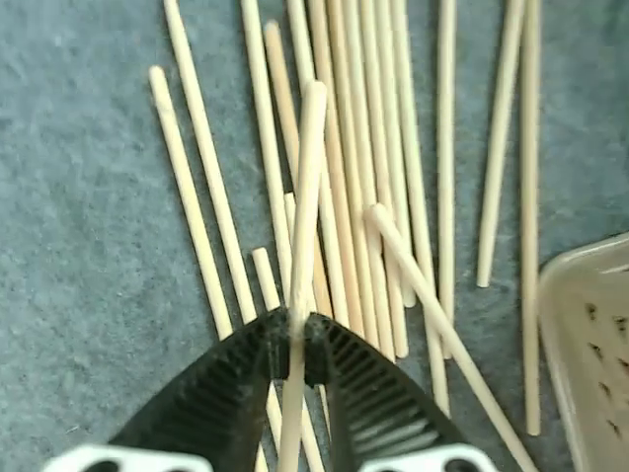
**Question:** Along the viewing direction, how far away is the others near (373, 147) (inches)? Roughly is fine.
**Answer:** 7 in

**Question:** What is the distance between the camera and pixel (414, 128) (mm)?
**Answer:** 172 mm

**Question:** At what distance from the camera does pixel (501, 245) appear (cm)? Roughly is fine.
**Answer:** 18 cm

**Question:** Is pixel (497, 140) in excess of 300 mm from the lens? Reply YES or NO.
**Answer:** NO

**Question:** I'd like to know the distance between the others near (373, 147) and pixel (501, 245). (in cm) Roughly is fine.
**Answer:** 7 cm

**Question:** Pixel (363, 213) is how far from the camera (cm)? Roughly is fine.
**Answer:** 18 cm

